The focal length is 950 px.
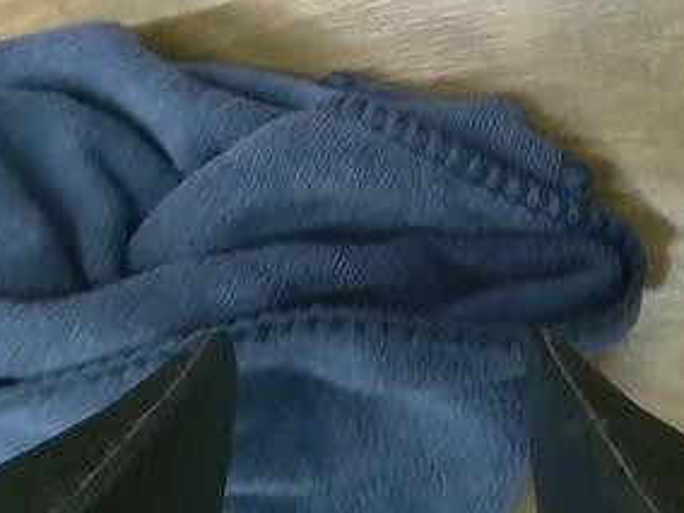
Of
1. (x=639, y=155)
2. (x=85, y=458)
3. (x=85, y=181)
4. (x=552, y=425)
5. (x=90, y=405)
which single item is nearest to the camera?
(x=85, y=458)

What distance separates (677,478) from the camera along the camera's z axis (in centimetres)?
8.6

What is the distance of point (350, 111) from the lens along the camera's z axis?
7.66 inches

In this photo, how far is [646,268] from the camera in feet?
0.620

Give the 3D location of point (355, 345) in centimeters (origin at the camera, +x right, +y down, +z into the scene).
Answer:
(0.3, 1.7, 18.1)

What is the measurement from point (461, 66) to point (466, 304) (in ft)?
0.163

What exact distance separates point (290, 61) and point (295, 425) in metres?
0.081

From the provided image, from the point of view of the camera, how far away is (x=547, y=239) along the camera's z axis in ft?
0.613

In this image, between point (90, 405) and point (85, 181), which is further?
point (85, 181)

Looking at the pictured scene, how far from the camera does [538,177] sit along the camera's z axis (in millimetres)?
187

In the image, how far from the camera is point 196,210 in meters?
0.208

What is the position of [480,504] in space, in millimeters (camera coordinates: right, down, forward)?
(29, 51, 194)

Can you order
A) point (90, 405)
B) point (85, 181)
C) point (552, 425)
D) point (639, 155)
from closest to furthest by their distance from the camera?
1. point (552, 425)
2. point (639, 155)
3. point (90, 405)
4. point (85, 181)

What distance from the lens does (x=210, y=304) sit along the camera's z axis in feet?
0.634

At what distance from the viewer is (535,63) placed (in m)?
0.186

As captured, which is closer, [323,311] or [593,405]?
[593,405]

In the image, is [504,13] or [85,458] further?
[504,13]

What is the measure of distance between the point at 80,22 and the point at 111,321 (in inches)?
3.44

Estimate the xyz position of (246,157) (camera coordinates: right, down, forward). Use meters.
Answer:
(-0.020, -0.021, 0.202)

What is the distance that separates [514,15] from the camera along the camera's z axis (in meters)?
0.185

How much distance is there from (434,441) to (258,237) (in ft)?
0.185

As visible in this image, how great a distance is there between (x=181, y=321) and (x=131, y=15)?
0.085 m
